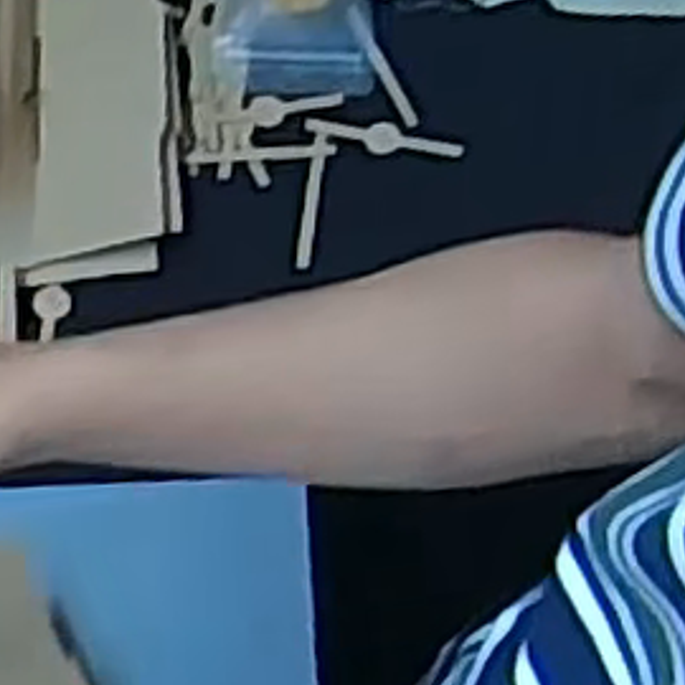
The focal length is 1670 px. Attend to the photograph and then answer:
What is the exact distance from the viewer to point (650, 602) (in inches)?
16.91

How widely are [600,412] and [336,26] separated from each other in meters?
0.444

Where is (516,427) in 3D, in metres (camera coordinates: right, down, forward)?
(0.056, 0.028, 0.551)

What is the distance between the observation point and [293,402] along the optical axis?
0.531 metres

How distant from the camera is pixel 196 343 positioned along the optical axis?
0.524m

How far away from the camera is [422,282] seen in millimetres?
561

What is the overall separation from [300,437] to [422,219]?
1.242ft

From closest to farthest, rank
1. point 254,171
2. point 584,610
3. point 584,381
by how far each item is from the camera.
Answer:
point 584,610 → point 584,381 → point 254,171

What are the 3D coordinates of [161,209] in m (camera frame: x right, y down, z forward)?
(-0.094, -0.069, 0.867)

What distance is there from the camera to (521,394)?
0.546 metres

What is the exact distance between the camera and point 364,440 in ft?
1.783

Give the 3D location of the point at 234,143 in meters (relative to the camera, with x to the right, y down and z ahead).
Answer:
(-0.059, -0.107, 0.910)

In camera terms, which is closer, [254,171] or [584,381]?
[584,381]

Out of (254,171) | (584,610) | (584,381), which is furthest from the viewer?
(254,171)

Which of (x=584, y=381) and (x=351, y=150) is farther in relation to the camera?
(x=351, y=150)

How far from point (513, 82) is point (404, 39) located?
65 millimetres

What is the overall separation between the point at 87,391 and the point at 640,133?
50.5 centimetres

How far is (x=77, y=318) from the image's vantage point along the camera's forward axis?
2.819 ft

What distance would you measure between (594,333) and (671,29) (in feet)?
1.498

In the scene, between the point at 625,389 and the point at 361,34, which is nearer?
the point at 625,389

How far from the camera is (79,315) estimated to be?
85.9 cm

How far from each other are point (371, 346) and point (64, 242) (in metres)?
0.363

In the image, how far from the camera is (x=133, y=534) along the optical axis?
0.694 metres
